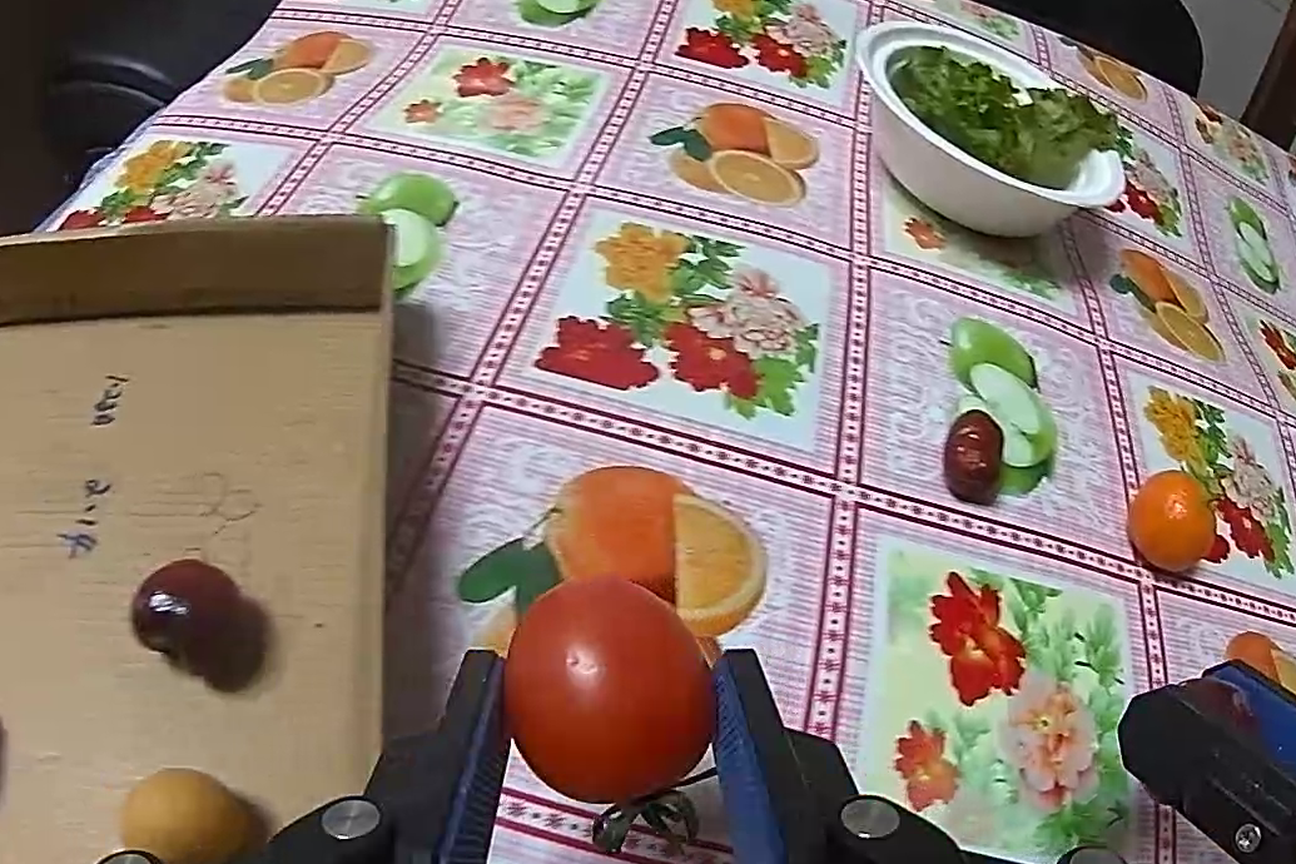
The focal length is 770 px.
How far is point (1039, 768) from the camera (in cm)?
18.4
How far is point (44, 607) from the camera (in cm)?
17.3
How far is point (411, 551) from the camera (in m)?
0.208
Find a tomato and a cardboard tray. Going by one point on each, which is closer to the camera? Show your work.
Tomato: at (607, 678), depth ≈ 10.5 cm
Cardboard tray: at (197, 440), depth ≈ 21.5 cm
Compare the depths: 10.5 < 21.5
Closer: tomato
